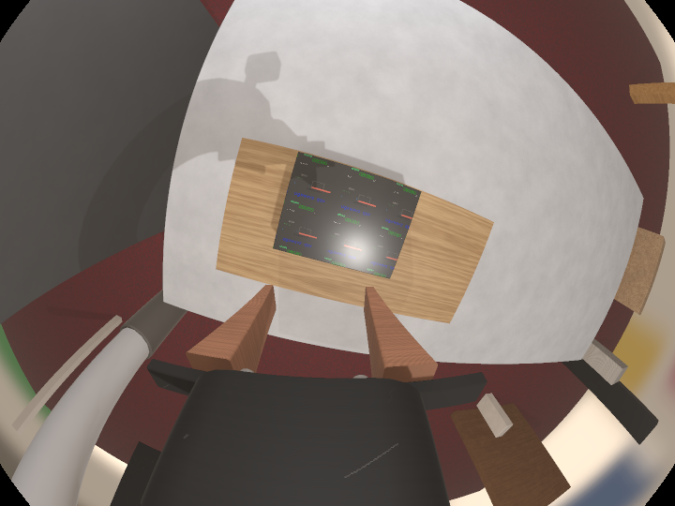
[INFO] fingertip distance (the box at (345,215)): 16.8 cm
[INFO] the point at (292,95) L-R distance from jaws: left by 5.3 cm
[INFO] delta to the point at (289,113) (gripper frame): left by 5.7 cm, up by 13.8 cm, forward by 22.8 cm
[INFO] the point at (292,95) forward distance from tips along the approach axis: 23.0 cm
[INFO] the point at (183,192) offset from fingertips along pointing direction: 20.8 cm
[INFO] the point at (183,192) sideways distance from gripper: left by 22.2 cm
